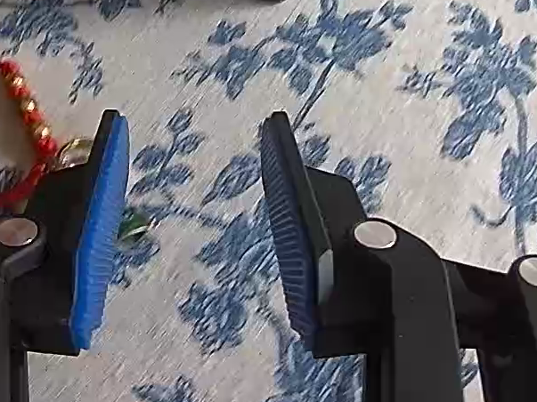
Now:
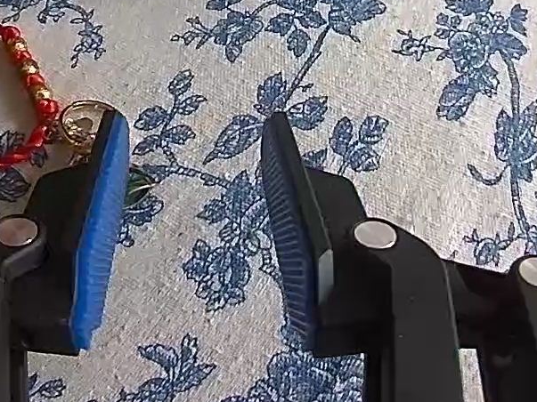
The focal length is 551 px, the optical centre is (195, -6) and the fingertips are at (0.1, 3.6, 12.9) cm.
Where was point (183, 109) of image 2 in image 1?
[182, 148]
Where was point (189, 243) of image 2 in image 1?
[185, 285]
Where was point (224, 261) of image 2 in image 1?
[220, 304]
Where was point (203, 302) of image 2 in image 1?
[199, 345]
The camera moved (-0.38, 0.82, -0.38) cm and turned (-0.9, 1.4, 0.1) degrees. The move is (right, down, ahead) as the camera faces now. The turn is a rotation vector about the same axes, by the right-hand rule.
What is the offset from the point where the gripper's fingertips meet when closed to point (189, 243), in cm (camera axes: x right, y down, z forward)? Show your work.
Match in image 1: (185, 285)
Lens distortion: too large to triangulate
Estimated depth ≈ 13.2 cm
Right of the camera ≈ -0.2 cm
Down from the camera ≈ 6.4 cm
From the fingertips = (right, down, depth) − fingertips = (-0.2, 6.4, 13.2) − (0.1, 3.6, 12.9) = (-0.3, 2.8, 0.3) cm
If I closed now, would that point be between the fingertips? no
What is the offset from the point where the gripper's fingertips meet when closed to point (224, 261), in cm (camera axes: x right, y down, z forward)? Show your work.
Match in image 1: (220, 304)
Lens distortion: too large to triangulate
Estimated depth ≈ 12.8 cm
Right of the camera ≈ 0.7 cm
Down from the camera ≈ 6.8 cm
From the fingertips = (right, down, depth) − fingertips = (0.7, 6.8, 12.8) − (0.1, 3.6, 12.9) = (0.6, 3.2, -0.1) cm
If I closed now, would that point be between the fingertips? no
